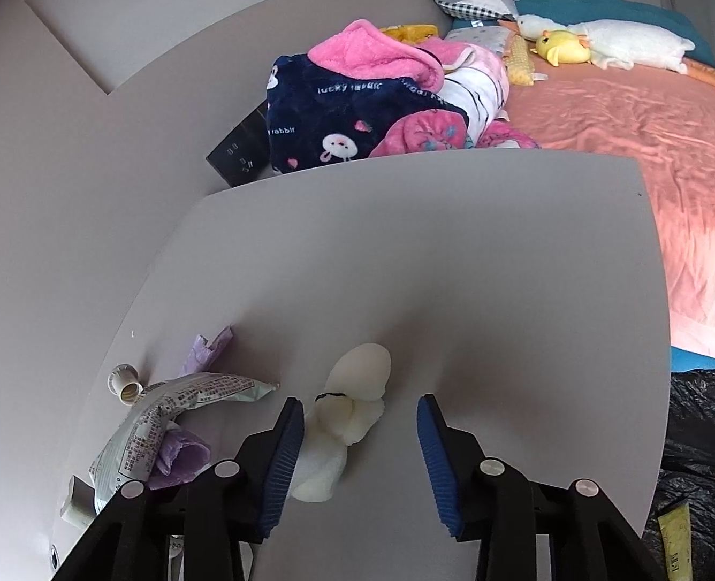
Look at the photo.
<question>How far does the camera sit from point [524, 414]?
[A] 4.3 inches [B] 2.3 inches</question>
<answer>A</answer>
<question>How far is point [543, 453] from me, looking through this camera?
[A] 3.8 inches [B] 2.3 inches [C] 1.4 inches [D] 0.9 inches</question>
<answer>A</answer>
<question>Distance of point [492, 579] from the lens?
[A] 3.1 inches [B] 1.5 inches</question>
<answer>B</answer>
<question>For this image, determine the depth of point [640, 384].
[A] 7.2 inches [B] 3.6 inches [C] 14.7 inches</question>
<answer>B</answer>
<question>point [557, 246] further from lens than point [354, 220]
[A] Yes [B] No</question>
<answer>B</answer>
